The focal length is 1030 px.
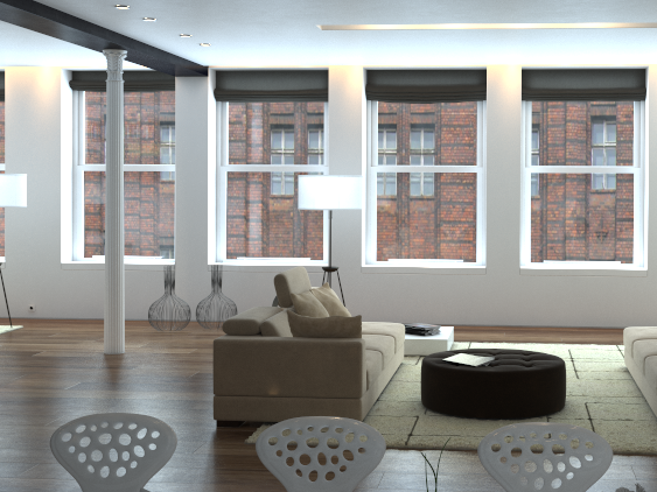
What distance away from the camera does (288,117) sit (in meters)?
12.5

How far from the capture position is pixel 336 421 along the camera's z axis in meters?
3.50

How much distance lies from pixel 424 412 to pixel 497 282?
473cm

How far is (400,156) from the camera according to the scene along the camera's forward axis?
12322 millimetres

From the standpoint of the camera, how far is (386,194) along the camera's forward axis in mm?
12340

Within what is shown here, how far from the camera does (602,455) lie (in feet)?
10.8

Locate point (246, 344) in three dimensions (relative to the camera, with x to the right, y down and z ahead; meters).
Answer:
(-0.53, 0.65, 6.98)

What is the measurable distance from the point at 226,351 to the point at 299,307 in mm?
882

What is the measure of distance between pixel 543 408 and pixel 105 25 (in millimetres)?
5005

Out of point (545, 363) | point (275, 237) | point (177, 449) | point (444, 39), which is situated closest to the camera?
point (177, 449)

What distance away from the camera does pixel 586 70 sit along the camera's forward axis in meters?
11.8

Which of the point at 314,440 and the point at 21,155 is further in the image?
the point at 21,155

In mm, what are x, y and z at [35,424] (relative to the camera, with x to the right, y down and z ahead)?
(-1942, 1191, 7223)

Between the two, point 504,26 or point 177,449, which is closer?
point 177,449

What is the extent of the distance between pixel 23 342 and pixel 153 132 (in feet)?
10.4

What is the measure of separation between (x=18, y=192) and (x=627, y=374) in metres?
6.90

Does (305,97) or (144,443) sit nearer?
(144,443)

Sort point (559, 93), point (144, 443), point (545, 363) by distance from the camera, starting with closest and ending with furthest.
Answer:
point (144, 443) < point (545, 363) < point (559, 93)

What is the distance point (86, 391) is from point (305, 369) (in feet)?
7.45

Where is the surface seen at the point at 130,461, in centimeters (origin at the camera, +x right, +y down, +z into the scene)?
(-65, 71, 354)

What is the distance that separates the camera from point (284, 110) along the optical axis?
12.6 meters

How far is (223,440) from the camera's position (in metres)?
6.71

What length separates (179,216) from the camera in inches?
491
